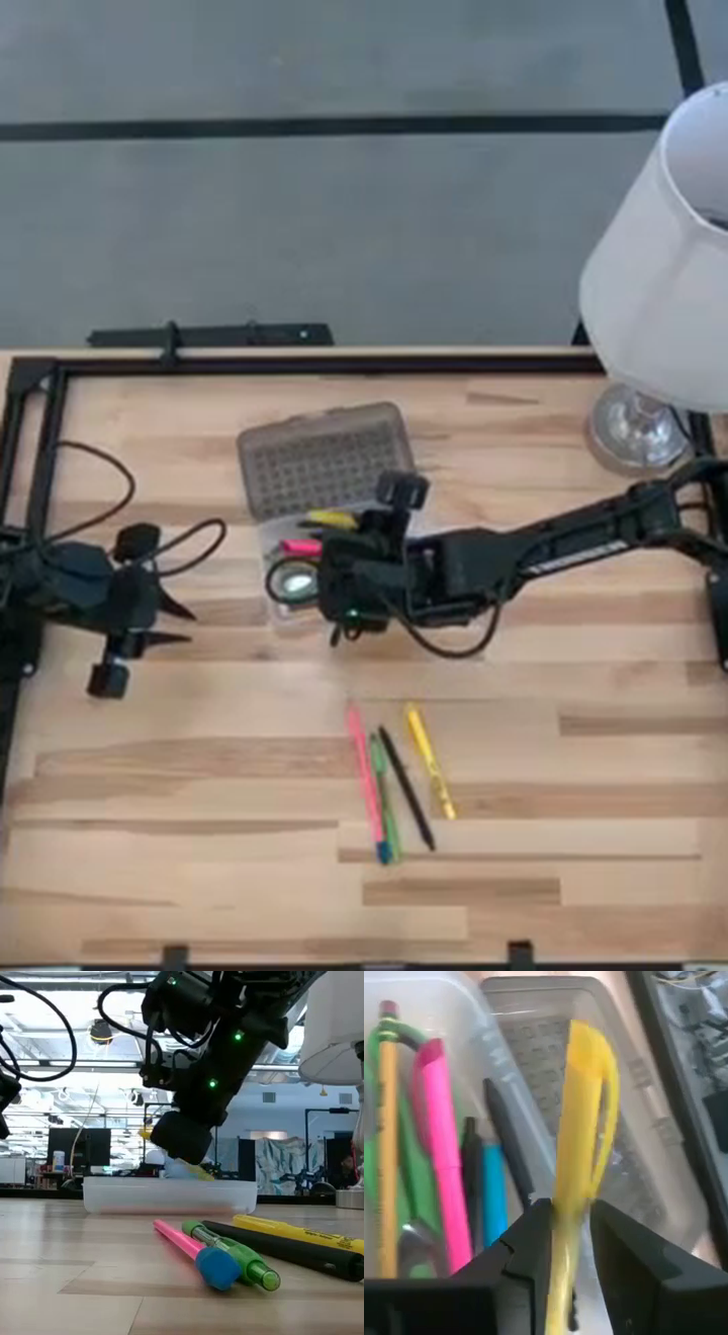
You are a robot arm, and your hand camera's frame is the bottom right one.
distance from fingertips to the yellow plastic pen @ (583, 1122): 32 mm
